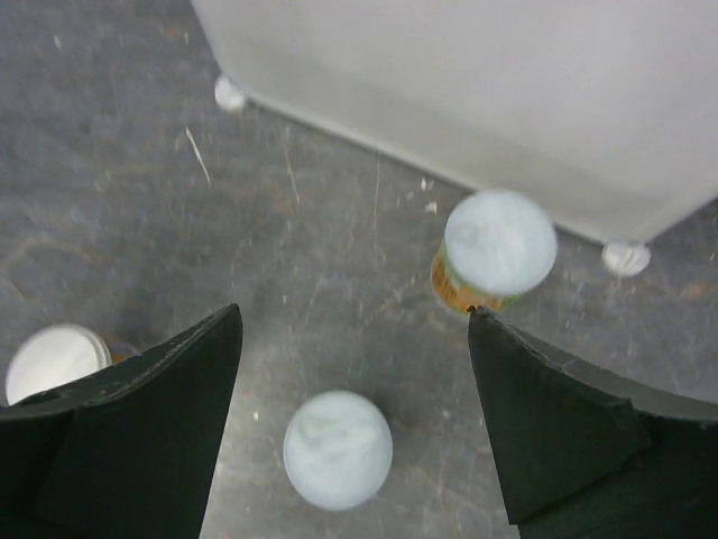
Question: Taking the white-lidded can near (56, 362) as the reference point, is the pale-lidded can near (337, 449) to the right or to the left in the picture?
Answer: Right

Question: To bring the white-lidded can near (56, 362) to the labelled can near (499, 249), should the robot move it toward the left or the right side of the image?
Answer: Right

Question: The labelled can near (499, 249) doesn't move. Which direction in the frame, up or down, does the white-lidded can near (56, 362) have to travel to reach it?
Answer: Up

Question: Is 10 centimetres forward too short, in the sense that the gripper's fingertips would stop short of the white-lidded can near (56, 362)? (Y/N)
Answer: N

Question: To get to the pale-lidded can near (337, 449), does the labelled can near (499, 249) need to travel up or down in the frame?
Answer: Down

